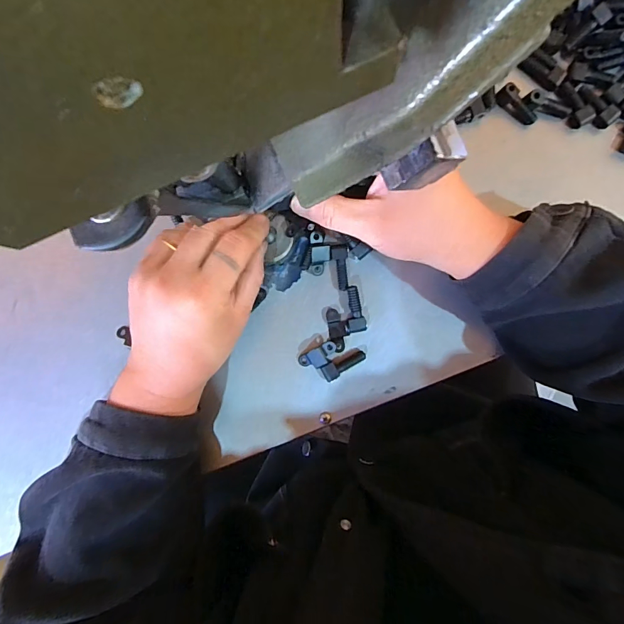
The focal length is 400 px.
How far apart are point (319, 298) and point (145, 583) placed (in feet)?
0.744

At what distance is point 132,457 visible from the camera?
25.3 cm

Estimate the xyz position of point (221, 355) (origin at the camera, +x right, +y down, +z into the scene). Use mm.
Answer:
(-59, 28, 258)

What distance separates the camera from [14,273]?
0.333m

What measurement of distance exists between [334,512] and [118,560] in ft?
0.501

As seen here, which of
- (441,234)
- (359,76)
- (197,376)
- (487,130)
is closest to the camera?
(359,76)

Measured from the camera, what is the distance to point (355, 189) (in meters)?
0.241

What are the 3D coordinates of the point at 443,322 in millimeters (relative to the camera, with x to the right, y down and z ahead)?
(103, 8, 312)

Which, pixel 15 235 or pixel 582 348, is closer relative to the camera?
pixel 15 235

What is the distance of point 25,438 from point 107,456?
13.7 centimetres

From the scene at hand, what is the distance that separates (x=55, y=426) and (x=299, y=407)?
0.668 ft

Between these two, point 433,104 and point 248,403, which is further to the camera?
point 248,403

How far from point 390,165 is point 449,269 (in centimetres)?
12.9

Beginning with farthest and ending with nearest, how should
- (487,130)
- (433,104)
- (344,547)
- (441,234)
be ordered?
(487,130) > (344,547) > (441,234) > (433,104)

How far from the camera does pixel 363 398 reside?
1.041 ft

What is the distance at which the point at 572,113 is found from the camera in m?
0.303

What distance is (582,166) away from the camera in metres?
0.310

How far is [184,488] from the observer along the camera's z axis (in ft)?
0.940

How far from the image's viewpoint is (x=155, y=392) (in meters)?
0.253

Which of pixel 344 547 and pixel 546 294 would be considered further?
pixel 344 547

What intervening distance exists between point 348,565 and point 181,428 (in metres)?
0.147

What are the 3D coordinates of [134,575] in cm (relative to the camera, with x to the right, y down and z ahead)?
(-11.4, 16.9, 25.6)

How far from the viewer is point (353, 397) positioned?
1.044ft
